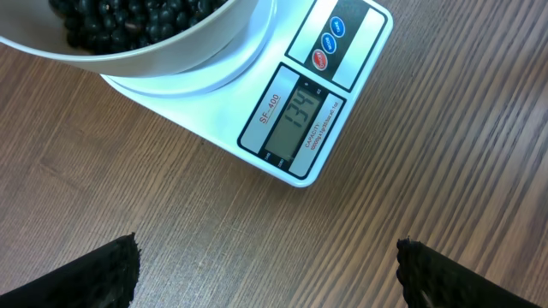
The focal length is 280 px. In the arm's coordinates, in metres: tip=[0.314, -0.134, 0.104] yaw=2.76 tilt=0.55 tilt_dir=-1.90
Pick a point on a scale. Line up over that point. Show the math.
Scale: pixel (265, 98)
Where the gripper would land: (278, 213)
Gap right in the image ≈ -0.010 m
Gap up in the image ≈ 0.083 m
Image right, in the arm's axes = (cos(yaw), sin(yaw)) = (cos(2.76), sin(2.76)) = (-0.928, 0.372)
Image up, in the arm's axes = (-sin(yaw), cos(yaw)) = (-0.372, -0.928)
Move = gap right × image right + gap up × image up = -0.010 × (-0.928, 0.372) + 0.083 × (-0.372, -0.928) = (-0.022, -0.081) m
Goal = tip + move = (0.314, -0.134) + (-0.022, -0.081) = (0.292, -0.215) m
Distance to move = √((-0.022)² + (-0.081)²) = 0.084 m
Lined up to begin with (within 0.02 m)? 0.084 ≥ 0.02, so no
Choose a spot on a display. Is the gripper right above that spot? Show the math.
Display: pixel (297, 115)
Where the gripper would land: (278, 213)
Gap right in the image ≈ 0.013 m
Gap up in the image ≈ 0.072 m
Image right, in the arm's axes = (cos(yaw), sin(yaw)) = (cos(2.76), sin(2.76)) = (-0.928, 0.372)
Image up, in the arm's axes = (-sin(yaw), cos(yaw)) = (-0.372, -0.928)
Move = gap right × image right + gap up × image up = 0.013 × (-0.928, 0.372) + 0.072 × (-0.372, -0.928) = (-0.039, -0.062) m
Goal = tip + move = (0.314, -0.134) + (-0.039, -0.062) = (0.275, -0.196) m
Distance to move = √((-0.039)² + (-0.062)²) = 0.073 m
Lined up (within 0.02 m)? 0.073 ≥ 0.02, so no
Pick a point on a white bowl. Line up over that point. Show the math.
White bowl: pixel (32, 32)
Where the gripper would land: (278, 213)
Gap right in the image ≈ -0.130 m
Gap up in the image ≈ 0.102 m
Image right, in the arm's axes = (cos(yaw), sin(yaw)) = (cos(2.76), sin(2.76)) = (-0.928, 0.372)
Image up, in the arm's axes = (-sin(yaw), cos(yaw)) = (-0.372, -0.928)
Move = gap right × image right + gap up × image up = -0.130 × (-0.928, 0.372) + 0.102 × (-0.372, -0.928) = (0.083, -0.143) m
Goal = tip + move = (0.314, -0.134) + (0.083, -0.143) = (0.397, -0.277) m
Distance to move = √(0.083² + (-0.143)²) = 0.165 m
Lined up to begin with (within 0.02 m)? 0.165 ≥ 0.02, so no
